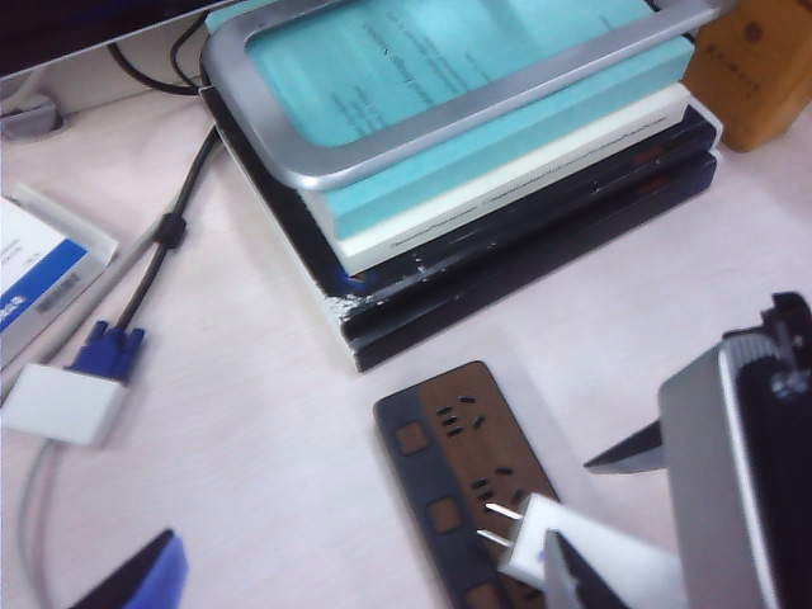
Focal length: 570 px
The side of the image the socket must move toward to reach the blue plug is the left.
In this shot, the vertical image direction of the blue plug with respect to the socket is up.
